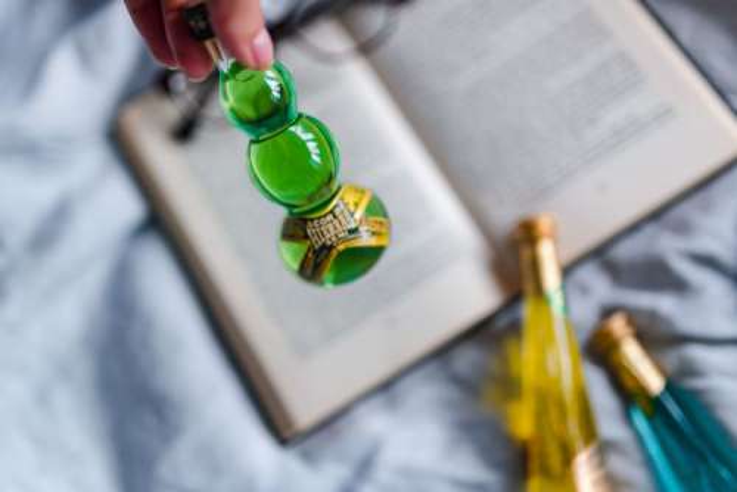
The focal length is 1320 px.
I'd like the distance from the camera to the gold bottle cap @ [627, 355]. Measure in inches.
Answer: 25.8 inches.
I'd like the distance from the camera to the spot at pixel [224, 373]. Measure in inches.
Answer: 27.0 inches.
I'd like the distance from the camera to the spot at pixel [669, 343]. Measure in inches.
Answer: 26.6 inches.
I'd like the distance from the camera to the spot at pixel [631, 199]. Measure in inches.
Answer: 26.5 inches.
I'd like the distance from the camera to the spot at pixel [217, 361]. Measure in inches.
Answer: 27.1 inches.
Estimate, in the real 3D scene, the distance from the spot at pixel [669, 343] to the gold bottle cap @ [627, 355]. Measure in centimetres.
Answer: 3.3 centimetres.
